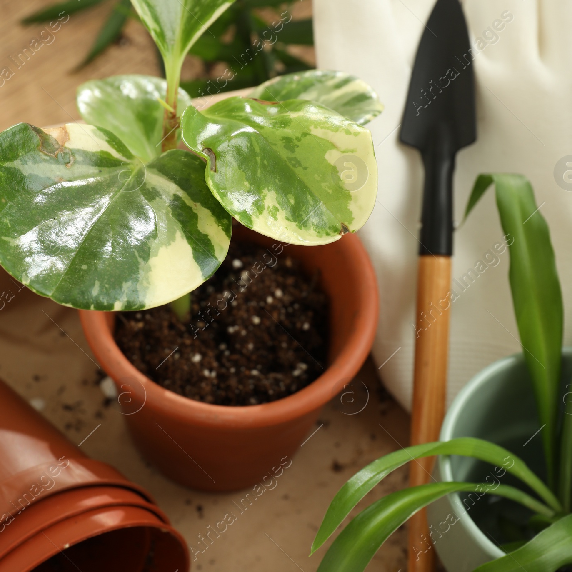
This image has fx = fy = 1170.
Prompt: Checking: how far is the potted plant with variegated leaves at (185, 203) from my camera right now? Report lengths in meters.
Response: 0.309 meters.

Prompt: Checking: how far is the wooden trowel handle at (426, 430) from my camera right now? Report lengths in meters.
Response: 0.389 meters.

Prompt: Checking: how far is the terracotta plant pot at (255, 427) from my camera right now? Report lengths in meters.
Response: 0.351 meters.

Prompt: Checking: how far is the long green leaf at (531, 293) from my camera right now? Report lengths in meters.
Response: 0.363 meters.

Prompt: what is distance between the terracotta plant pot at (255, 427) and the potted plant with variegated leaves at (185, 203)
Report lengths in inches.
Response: 3.1 inches.

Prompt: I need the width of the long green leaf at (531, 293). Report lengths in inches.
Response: 0.6 inches.

